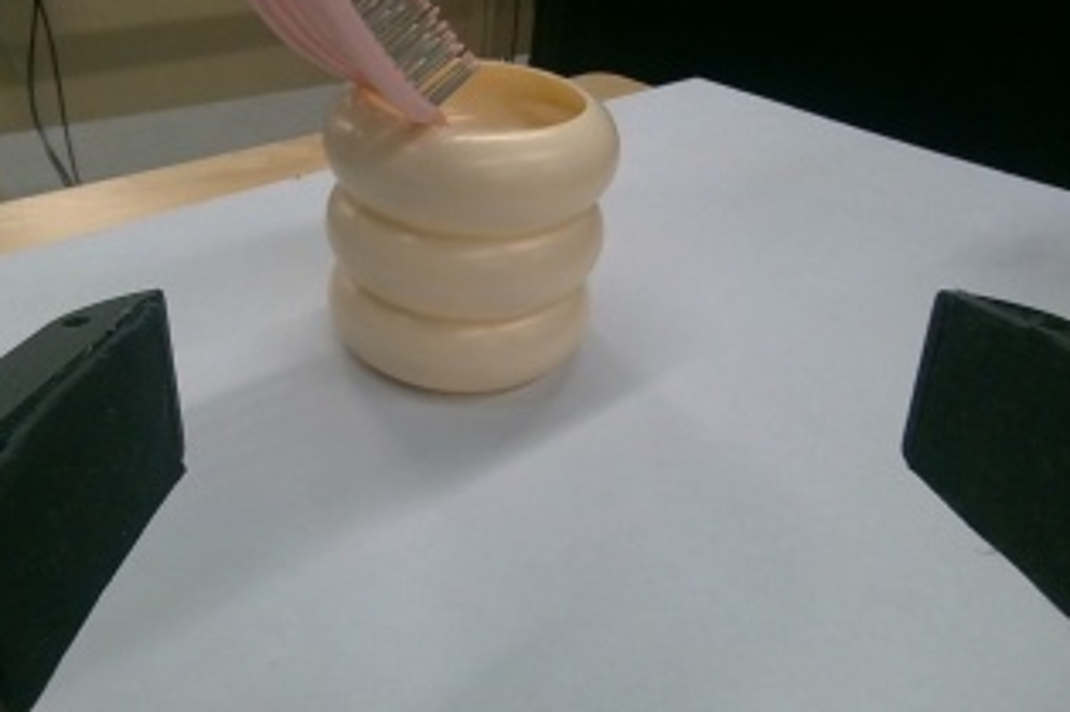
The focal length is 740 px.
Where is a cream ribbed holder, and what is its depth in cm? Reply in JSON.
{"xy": [465, 223], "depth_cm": 22.9}
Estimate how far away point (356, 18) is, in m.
0.180
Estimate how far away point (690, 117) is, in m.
0.553
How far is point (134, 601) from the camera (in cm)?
19.7
